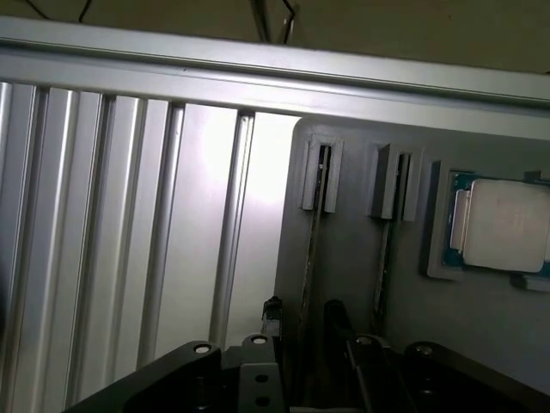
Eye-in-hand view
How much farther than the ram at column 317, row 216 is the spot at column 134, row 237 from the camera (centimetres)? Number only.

4.0

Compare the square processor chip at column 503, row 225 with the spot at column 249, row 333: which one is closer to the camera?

square processor chip at column 503, row 225

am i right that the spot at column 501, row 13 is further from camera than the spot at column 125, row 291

yes

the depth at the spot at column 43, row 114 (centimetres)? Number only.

19.4

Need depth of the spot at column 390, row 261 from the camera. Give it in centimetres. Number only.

17.2

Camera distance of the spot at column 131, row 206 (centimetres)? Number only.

19.0

